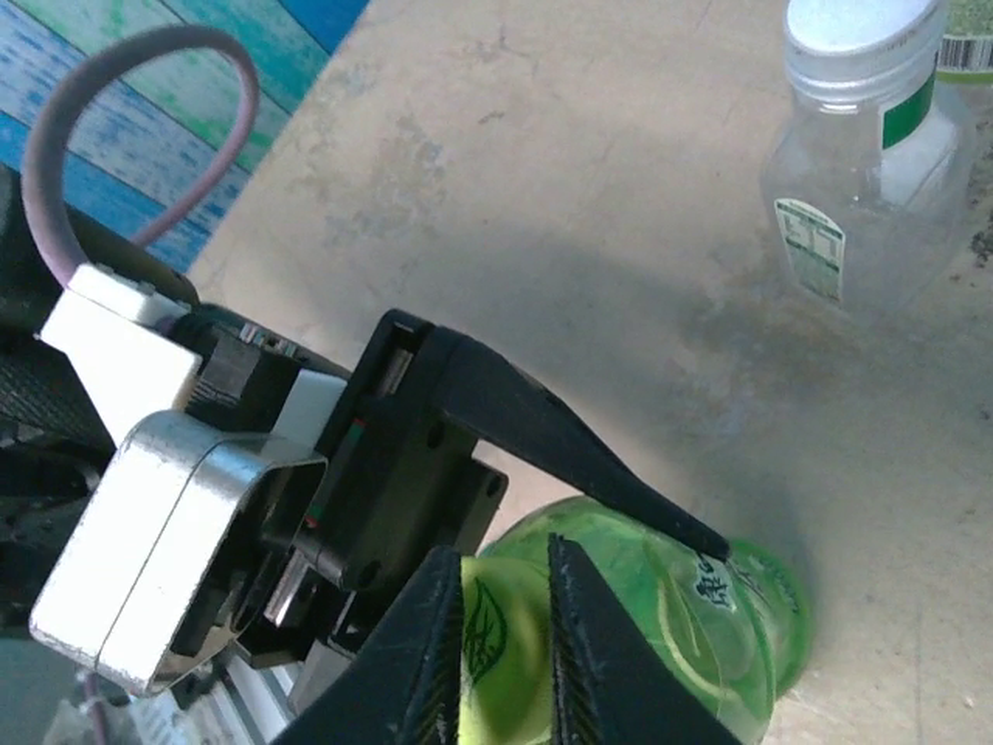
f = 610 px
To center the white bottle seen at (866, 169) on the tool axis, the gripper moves 12.0 cm right and 3.9 cm up.
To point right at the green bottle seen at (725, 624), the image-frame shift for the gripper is down.
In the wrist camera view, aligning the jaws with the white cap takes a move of 9.4 cm right and 7.4 cm up.
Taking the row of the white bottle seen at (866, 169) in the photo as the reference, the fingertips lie below it.
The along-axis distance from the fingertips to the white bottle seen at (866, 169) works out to 14.2 cm.
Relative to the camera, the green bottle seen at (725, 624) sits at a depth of 12.8 cm.
